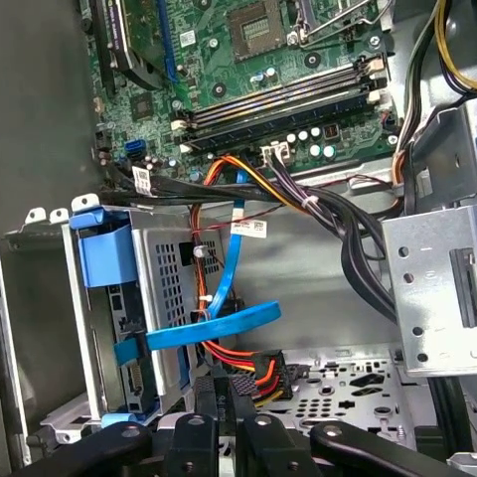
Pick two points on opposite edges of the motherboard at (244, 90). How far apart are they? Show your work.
Physical size: about 24.9 cm
Edge pixels: (94, 90), (386, 90)
Size in pixels = 386 - 94 = 292 px
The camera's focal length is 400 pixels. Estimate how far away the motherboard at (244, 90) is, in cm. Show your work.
Distance from the camera = focal length * physical size / size in pixels = 400 * 24.9 / 292 = 34.1 cm
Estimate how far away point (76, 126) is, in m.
0.335
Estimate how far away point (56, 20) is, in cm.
33.3
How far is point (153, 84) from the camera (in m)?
0.312
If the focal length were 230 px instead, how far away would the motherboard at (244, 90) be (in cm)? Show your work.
Distance from the camera = focal length * physical size / size in pixels = 230 * 24.9 / 292 = 19.6 cm
